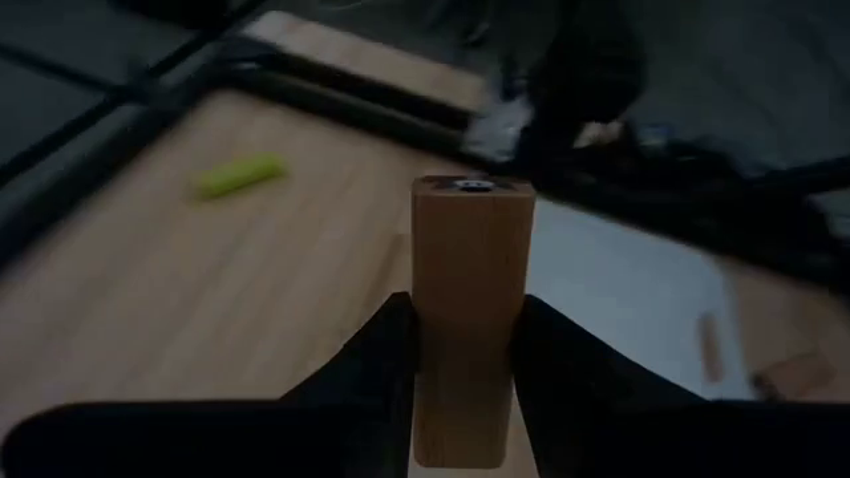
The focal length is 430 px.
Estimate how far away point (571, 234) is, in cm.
33.5
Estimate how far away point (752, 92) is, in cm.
250.4
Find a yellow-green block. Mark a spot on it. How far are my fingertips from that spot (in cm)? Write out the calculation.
Where the fingertips would meet: pixel (467, 318), depth: about 11.0 cm
Yellow-green block: pixel (253, 170), depth: about 39.9 cm
Ahead = object depth - fingertip depth = 39.9 - 11.0 = 28.9 cm
Right of the fingertips: about -17.3 cm
Down from the fingertips: about -8.7 cm
Straight-line distance = sqrt(ahead^2 + right^2 + down^2) = sqrt(28.9^2 + (-17.3)^2 + (-8.7)^2) = 34.8 cm
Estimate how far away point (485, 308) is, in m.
0.093
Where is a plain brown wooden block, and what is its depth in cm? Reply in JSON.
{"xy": [473, 218], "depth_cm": 8.7}
